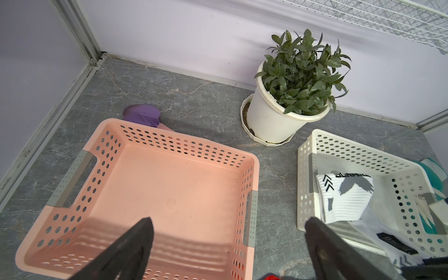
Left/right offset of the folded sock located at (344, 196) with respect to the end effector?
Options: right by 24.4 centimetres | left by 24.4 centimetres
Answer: right by 24.4 centimetres
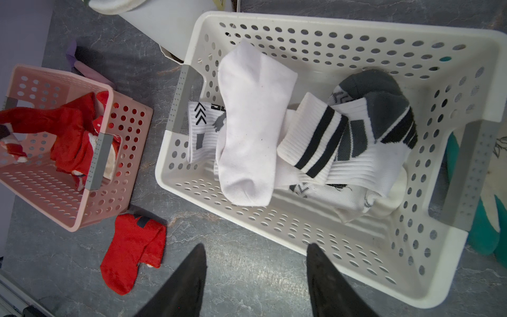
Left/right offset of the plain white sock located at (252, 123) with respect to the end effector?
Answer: left by 0.5 centimetres
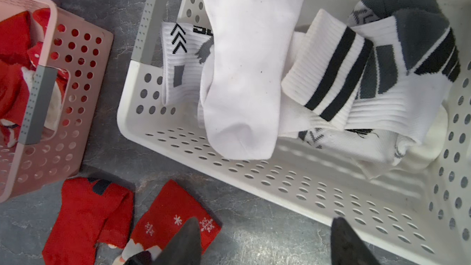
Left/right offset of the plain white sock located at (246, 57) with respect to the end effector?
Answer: left by 1.6 centimetres
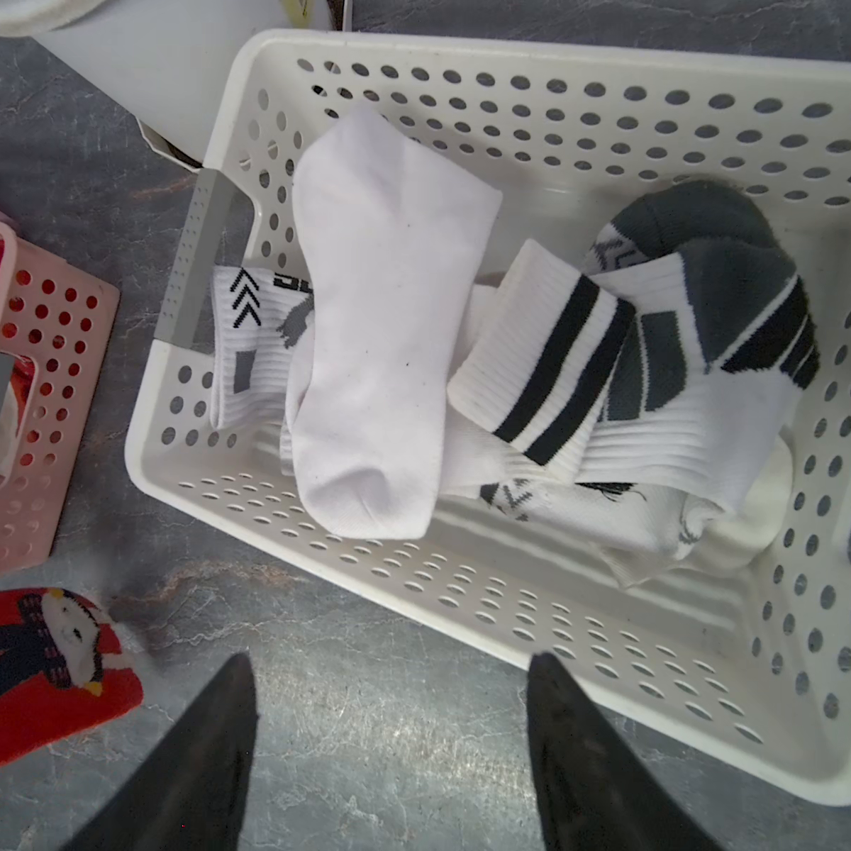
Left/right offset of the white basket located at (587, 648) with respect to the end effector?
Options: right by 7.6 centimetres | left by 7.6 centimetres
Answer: right by 7.6 centimetres
